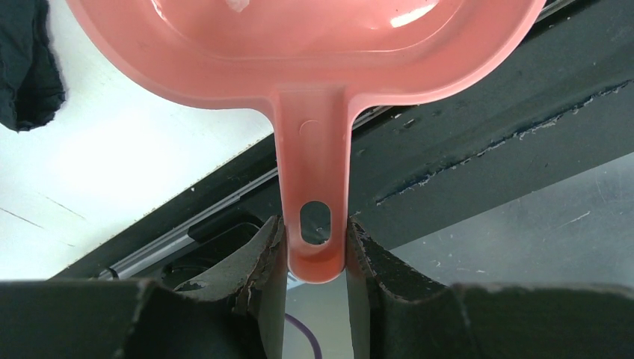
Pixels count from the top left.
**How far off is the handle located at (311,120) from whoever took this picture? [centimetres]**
I'd estimate 11.9cm.

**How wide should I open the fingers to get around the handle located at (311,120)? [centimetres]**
Close to 2.7cm.

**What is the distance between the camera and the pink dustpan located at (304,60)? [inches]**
Somewhere near 5.1in.

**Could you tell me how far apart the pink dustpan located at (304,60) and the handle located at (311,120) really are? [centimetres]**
About 2.9cm, straight-line.

